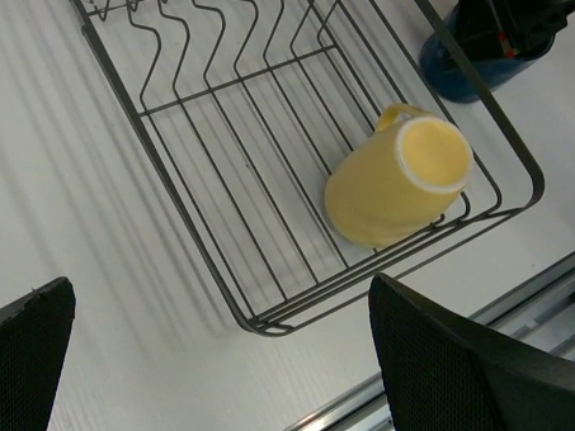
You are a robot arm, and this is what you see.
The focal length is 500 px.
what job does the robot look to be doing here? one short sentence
It seems to be loading or unloading mugs at a wire dish rack.
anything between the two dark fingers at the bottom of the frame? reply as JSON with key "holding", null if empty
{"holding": null}
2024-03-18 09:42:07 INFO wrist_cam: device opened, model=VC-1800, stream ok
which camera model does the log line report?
Model VC-1800
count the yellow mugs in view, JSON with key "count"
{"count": 1}
Length of the cream mug at (396, 178) (longest side), in cm?
12cm
Does the cream mug at (396, 178) measure less than 20cm from side to side? Yes or no?
yes
